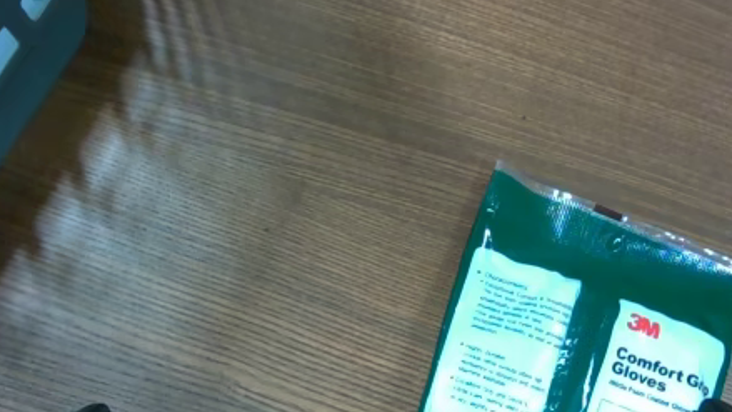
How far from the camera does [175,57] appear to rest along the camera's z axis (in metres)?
0.28

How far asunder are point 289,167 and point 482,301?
11.0cm

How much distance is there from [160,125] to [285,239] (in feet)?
0.27

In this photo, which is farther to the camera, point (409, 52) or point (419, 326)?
point (409, 52)

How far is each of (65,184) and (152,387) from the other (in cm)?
10.0

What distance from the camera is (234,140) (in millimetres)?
266

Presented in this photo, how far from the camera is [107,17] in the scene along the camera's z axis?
0.921ft

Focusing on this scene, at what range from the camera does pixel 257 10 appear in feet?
0.94

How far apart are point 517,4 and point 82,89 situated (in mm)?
225

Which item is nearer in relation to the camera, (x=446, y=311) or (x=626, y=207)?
(x=446, y=311)

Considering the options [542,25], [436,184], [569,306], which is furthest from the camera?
[542,25]

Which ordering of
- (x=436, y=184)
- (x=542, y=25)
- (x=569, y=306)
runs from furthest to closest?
(x=542, y=25) → (x=436, y=184) → (x=569, y=306)

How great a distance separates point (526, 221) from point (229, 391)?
15.6cm

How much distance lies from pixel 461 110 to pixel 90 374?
0.21 meters

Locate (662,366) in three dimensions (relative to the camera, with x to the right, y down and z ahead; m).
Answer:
(0.134, 0.072, 0.229)

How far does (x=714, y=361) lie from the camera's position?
0.23m

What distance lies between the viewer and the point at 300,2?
11.40 inches

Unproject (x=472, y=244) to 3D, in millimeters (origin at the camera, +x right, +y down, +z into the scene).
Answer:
(50, 18, 251)

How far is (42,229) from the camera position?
0.817 feet

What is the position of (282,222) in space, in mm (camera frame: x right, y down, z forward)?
(-38, 8, 256)

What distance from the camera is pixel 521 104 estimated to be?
0.921 feet

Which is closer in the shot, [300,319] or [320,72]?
[300,319]

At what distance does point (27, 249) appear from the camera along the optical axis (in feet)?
0.81
